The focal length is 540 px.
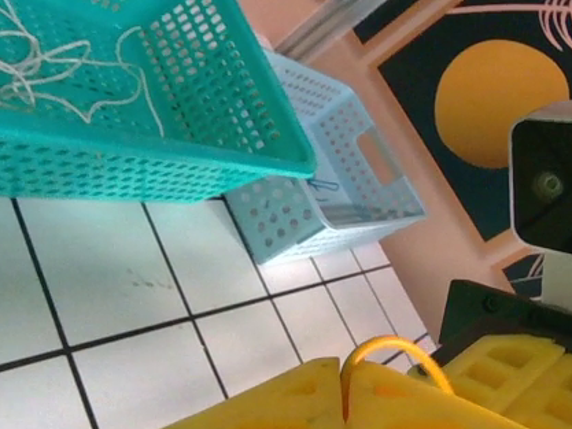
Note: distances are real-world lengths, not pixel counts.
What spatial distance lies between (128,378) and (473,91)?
1.985 feet

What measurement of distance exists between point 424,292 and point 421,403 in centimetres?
72.2

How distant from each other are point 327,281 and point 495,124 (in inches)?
13.71

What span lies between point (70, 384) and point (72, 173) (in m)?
0.11

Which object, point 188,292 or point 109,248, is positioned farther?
point 188,292

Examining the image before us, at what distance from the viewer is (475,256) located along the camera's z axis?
73.4 cm

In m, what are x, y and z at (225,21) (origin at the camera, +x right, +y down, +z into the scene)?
(-0.053, -0.171, 0.478)

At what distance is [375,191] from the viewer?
2.341 ft

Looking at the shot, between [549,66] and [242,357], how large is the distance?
0.56m

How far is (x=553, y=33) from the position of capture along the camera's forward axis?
68.0 centimetres

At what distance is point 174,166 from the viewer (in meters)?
0.34

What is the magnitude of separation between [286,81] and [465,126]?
0.28m

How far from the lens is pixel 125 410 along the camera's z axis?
1.033 feet

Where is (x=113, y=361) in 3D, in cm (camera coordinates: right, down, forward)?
(-10.0, 8.5, 32.6)

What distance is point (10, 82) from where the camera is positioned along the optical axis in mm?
373

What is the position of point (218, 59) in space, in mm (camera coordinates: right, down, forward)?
(-58, -136, 475)

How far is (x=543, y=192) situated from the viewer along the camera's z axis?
15.3 cm

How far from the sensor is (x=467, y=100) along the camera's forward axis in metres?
0.74

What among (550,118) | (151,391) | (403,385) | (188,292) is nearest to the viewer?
(403,385)

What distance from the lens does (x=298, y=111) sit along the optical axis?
0.70 m

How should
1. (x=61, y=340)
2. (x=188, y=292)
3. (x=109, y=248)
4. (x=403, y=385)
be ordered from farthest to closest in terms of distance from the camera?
(x=188, y=292), (x=109, y=248), (x=61, y=340), (x=403, y=385)

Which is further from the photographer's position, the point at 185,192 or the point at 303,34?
the point at 303,34

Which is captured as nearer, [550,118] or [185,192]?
[550,118]
